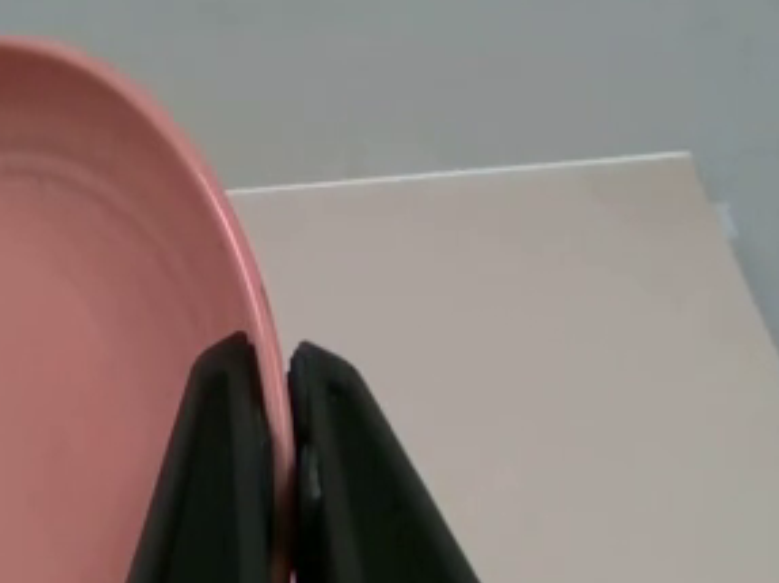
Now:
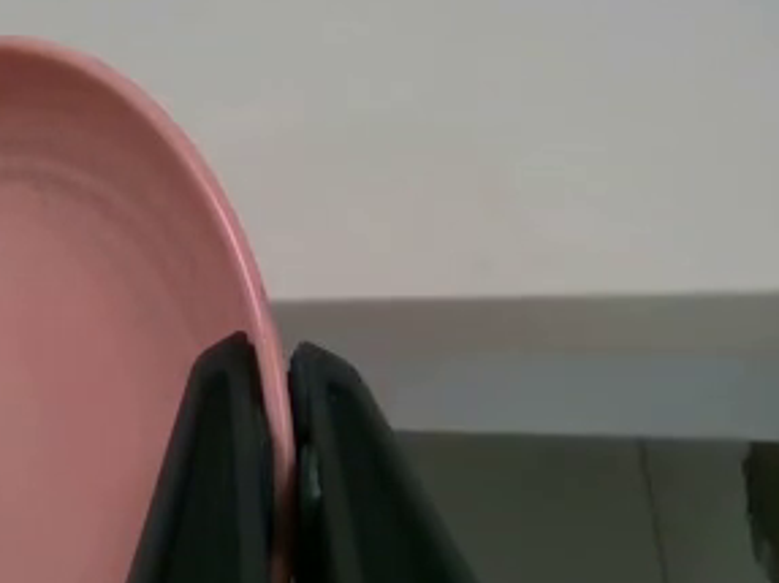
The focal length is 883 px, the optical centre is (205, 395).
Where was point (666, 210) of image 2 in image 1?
out of view
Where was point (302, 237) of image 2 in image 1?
out of view
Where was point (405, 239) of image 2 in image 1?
out of view
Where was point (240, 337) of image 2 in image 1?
on the gripper
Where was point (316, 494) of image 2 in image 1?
on the gripper
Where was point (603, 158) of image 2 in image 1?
out of view
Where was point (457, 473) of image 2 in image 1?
out of view
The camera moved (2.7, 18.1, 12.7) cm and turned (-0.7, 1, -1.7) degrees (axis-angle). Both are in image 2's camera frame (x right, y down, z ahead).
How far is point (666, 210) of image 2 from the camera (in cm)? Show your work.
Same point in image 1: out of view, so can't triangulate
Depth by eye: about 22.6 cm
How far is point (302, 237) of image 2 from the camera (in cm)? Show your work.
Same point in image 1: out of view, so can't triangulate
Depth by eye: about 25.2 cm
